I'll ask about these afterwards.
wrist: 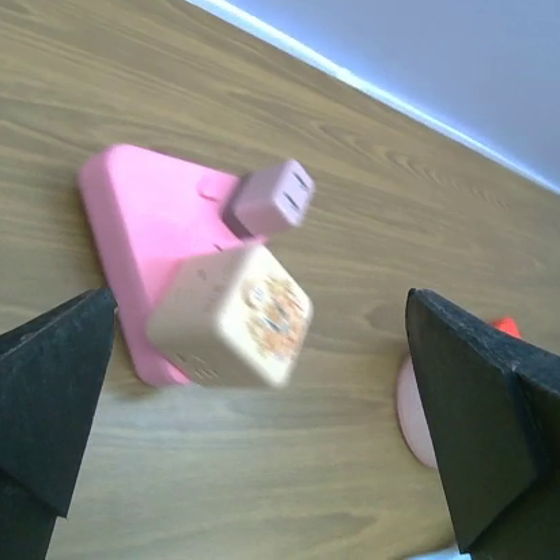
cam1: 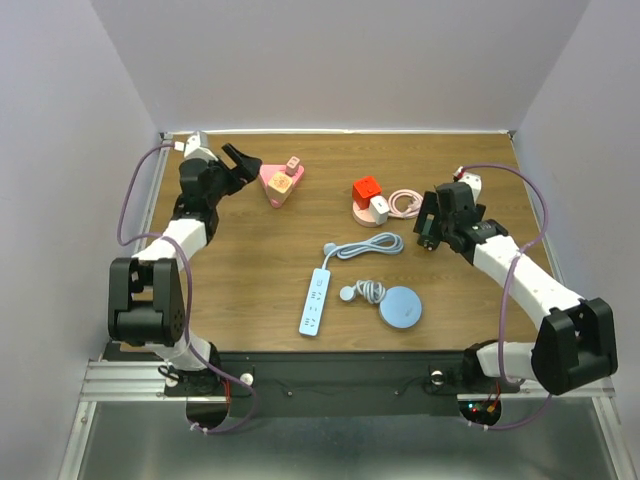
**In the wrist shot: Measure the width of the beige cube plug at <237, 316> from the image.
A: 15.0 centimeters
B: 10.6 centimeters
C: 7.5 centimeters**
C: 7.5 centimeters

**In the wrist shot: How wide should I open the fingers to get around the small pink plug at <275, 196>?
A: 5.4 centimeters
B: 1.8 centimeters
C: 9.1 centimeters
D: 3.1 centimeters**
A: 5.4 centimeters

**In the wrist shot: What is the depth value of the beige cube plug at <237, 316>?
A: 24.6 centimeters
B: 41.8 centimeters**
A: 24.6 centimeters

